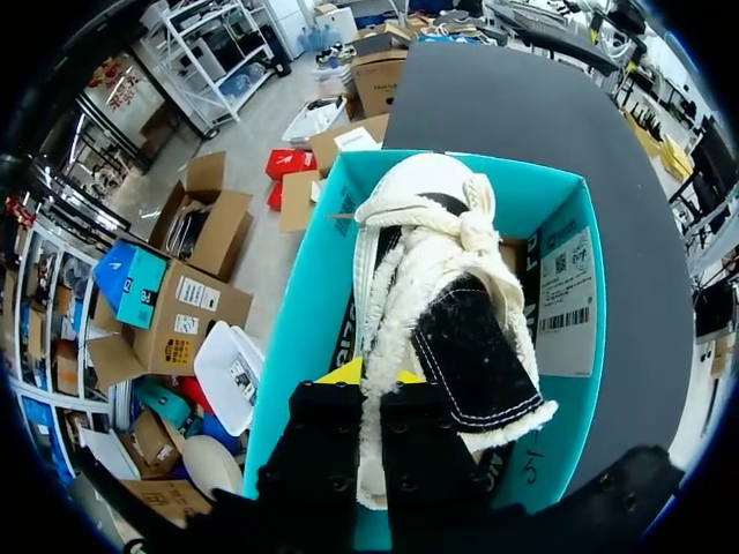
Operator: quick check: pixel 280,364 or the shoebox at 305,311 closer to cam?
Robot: pixel 280,364
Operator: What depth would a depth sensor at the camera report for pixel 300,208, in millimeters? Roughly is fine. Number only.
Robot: 848
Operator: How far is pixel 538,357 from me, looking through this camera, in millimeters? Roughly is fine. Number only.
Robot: 187
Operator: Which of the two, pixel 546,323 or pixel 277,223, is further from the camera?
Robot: pixel 277,223
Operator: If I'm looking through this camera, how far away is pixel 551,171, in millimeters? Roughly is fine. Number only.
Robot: 143
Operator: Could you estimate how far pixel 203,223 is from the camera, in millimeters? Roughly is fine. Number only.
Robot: 1122
